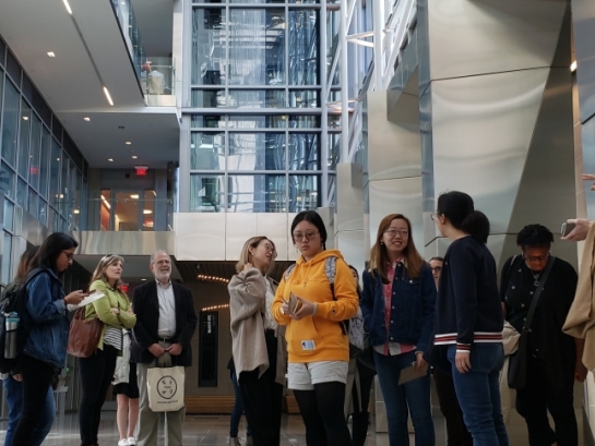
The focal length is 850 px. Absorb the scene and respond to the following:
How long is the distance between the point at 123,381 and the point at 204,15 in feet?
69.5

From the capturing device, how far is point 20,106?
20.7m

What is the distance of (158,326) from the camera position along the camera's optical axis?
26.0 feet

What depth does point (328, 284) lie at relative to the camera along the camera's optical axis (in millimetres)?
4858

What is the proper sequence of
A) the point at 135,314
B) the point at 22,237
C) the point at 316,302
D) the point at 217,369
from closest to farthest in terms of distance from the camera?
1. the point at 316,302
2. the point at 135,314
3. the point at 22,237
4. the point at 217,369

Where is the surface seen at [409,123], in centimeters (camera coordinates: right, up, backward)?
(162, 143, -1236)

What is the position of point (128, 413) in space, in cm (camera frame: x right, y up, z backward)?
(-176, -199, -884)

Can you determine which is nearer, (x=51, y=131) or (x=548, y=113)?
(x=548, y=113)

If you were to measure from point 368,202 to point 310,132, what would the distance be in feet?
50.1

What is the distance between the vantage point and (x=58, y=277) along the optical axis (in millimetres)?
5811

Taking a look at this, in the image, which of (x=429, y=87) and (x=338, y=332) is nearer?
(x=338, y=332)

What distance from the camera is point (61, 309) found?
18.0ft

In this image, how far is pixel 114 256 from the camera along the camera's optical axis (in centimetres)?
790

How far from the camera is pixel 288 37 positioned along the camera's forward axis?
28.3 metres

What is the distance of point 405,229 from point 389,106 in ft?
22.1

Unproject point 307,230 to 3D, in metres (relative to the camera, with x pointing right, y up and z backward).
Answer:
(0.06, -0.04, -5.02)

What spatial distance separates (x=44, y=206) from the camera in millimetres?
23017

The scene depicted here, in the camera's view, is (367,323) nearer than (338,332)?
No

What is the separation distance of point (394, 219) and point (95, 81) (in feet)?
57.6

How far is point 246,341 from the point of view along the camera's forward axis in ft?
16.8

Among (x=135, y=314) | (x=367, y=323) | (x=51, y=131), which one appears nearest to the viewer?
(x=367, y=323)

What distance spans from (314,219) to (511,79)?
3744mm

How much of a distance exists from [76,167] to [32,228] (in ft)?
24.4
